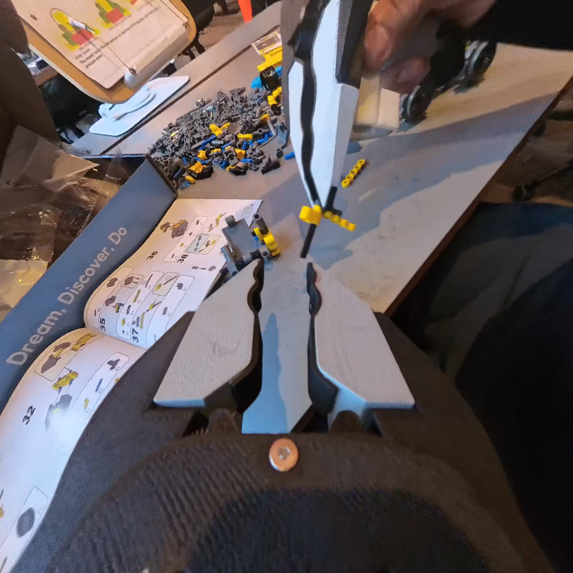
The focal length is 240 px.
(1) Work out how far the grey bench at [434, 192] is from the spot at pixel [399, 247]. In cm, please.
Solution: 6.7 centimeters
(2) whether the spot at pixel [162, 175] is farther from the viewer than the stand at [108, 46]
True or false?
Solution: False
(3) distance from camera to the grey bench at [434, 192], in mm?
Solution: 209 millimeters
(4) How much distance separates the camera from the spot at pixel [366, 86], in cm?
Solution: 14.3 centimeters
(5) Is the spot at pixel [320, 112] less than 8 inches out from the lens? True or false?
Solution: True
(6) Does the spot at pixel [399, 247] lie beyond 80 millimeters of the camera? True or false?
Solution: True
